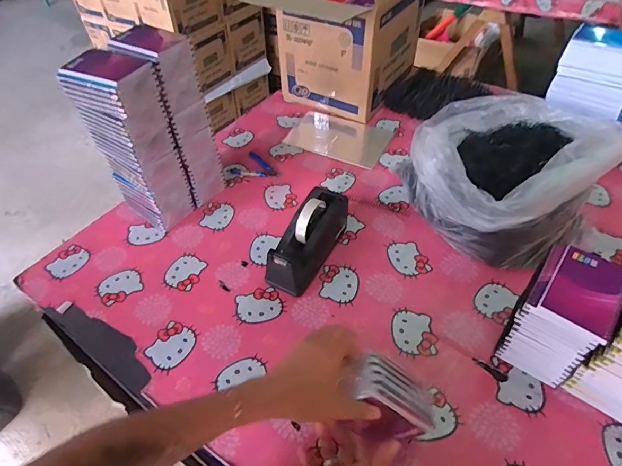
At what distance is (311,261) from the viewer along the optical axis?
2.352 feet

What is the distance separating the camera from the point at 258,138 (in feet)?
3.544

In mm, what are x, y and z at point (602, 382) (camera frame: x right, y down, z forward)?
(391, 201, 549)

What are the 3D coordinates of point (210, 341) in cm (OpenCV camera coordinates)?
(-17.5, 18.8, 67.3)

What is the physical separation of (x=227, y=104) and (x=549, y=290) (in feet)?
7.531

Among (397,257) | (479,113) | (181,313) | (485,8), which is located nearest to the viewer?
(181,313)

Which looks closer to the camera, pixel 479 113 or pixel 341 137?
pixel 479 113

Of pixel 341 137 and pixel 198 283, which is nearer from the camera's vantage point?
pixel 198 283

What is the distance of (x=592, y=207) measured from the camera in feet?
2.893

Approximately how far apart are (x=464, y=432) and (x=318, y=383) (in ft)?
0.890

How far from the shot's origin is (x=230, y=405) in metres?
0.423

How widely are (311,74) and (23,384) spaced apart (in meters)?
1.606

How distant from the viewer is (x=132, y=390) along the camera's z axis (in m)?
0.611

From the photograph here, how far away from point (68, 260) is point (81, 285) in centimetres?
7.9

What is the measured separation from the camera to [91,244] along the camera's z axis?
0.826m

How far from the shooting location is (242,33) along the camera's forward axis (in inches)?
91.49

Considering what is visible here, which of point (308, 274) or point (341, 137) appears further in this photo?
point (341, 137)

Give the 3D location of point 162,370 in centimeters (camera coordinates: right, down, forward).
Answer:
(-24.6, 22.8, 63.8)

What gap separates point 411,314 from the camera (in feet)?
2.300

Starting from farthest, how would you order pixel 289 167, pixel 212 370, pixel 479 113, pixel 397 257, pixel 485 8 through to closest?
pixel 485 8 > pixel 289 167 > pixel 479 113 > pixel 397 257 > pixel 212 370

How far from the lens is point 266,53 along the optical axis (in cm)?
258.8

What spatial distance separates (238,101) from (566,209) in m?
2.220

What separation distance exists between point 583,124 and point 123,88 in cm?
81.6
